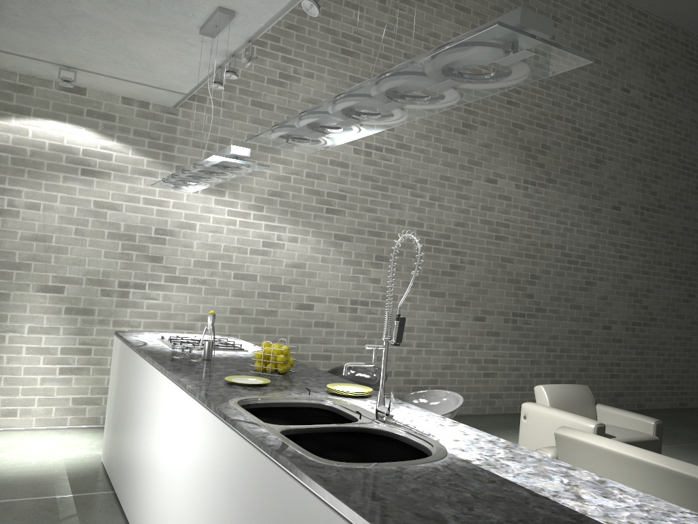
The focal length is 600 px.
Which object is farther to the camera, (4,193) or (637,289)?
(637,289)

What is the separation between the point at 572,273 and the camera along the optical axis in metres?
8.42

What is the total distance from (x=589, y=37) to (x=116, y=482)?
8.14 m

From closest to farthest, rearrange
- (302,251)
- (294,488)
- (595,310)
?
(294,488), (302,251), (595,310)

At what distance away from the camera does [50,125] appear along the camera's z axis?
5201mm

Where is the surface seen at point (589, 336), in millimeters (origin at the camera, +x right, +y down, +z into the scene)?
(3417, 1062, 8597)

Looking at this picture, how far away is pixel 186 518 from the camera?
8.20 feet

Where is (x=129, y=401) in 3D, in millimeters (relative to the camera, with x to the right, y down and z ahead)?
(-1379, 875, 3792)

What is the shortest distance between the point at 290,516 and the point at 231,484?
1.60ft

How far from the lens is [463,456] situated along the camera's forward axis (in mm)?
1931

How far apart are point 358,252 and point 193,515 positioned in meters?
4.51

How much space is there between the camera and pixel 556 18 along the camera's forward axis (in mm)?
8185

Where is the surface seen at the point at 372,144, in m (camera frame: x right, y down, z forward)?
(0.26, -1.32, 6.79)

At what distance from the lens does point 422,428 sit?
2266 mm

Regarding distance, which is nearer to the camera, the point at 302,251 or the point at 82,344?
the point at 82,344

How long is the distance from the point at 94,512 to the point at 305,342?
3073mm

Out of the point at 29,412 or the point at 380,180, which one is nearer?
the point at 29,412

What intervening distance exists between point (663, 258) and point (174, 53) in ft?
26.6

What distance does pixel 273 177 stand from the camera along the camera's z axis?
6212mm

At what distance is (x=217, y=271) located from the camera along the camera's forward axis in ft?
19.5

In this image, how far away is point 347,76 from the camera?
21.7 ft

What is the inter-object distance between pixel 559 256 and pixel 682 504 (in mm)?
5398

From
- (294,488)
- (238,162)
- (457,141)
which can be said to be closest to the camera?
(294,488)
